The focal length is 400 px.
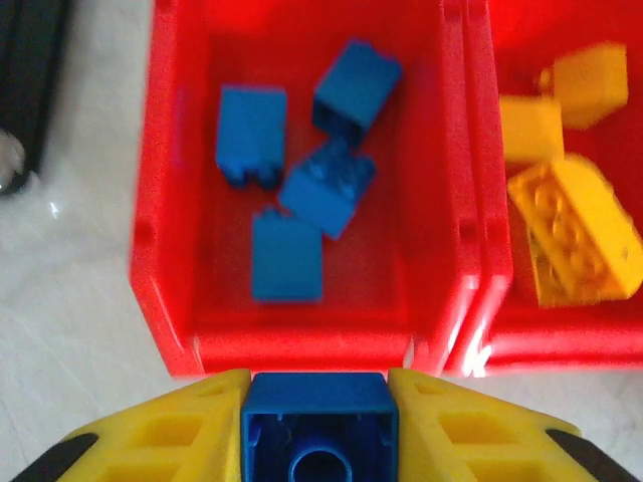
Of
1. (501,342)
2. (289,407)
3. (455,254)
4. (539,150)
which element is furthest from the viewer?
(539,150)

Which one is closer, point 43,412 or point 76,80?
point 43,412

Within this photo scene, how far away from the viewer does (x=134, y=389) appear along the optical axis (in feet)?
0.647

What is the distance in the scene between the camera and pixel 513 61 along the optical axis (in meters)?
0.214

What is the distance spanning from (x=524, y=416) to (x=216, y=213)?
6.92 inches

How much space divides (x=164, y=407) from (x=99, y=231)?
16.9cm

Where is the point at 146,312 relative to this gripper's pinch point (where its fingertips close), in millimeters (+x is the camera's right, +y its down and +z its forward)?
(-62, -10, 49)

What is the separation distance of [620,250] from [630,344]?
0.044 m

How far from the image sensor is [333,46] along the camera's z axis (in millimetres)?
208

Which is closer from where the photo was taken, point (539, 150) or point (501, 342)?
point (501, 342)

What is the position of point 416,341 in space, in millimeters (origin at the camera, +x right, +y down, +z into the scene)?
(42, 42, 166)

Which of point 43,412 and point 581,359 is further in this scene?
point 43,412

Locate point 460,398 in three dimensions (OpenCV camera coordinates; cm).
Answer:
(2.7, 2.9, 7.4)

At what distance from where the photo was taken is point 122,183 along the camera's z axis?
0.216 m

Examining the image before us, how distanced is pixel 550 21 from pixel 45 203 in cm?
27.1

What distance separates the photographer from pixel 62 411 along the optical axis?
194 mm

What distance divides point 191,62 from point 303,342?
0.430 feet

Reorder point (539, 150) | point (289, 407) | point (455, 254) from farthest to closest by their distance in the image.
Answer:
1. point (539, 150)
2. point (455, 254)
3. point (289, 407)

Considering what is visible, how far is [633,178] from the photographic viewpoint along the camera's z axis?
19.9 centimetres

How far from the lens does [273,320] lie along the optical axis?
0.202 m

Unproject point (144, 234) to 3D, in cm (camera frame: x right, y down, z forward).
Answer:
(-6.0, -0.3, 13.7)

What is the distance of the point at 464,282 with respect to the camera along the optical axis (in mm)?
136

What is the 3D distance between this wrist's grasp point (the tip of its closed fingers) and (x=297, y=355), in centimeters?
7.9

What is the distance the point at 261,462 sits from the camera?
80 millimetres

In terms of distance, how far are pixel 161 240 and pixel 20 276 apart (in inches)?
4.63

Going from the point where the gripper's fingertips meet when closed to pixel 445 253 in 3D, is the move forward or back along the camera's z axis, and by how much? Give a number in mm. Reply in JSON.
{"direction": "forward", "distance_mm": 53}

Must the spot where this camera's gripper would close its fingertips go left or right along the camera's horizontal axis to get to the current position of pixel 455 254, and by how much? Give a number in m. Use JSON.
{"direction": "right", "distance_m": 0.048}
